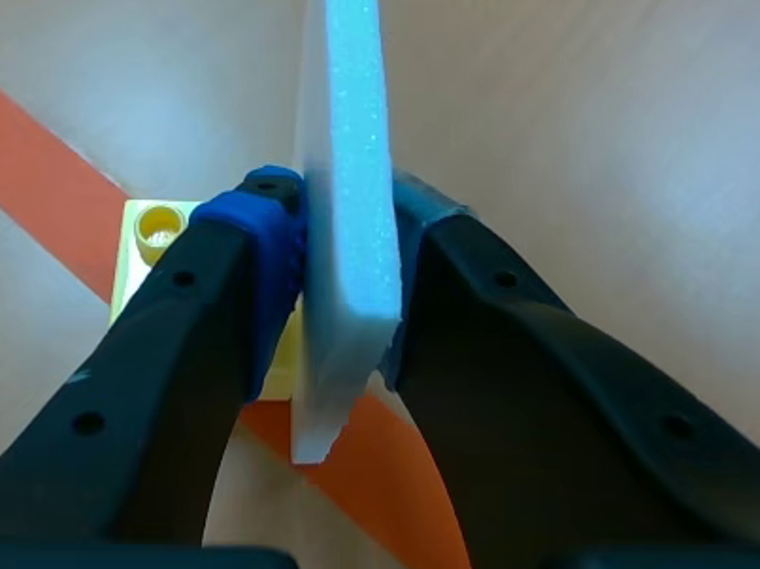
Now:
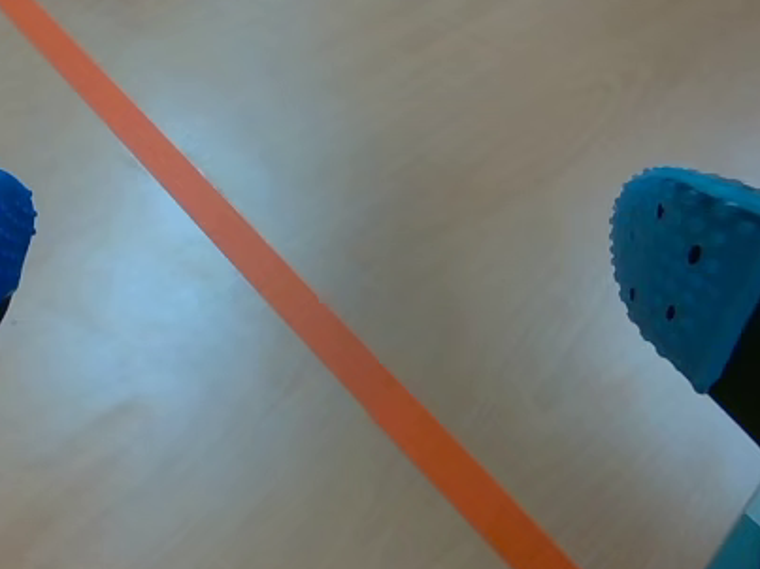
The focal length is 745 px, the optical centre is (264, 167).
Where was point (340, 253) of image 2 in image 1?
hidden
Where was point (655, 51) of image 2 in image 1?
out of view
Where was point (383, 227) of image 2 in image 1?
[530, 235]
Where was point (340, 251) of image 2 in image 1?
hidden
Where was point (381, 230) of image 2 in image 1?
[527, 245]
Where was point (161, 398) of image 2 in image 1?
out of view
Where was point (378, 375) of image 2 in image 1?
out of view
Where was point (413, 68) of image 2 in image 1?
out of view
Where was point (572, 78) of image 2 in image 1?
out of view
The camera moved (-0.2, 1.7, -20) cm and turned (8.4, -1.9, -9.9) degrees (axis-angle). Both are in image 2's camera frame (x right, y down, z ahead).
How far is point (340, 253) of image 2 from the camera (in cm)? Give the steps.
Same point in image 1: hidden, so can't triangulate
Estimated depth: about 33.2 cm
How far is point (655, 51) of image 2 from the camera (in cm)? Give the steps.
Same point in image 1: out of view, so can't triangulate
Estimated depth: about 43.7 cm
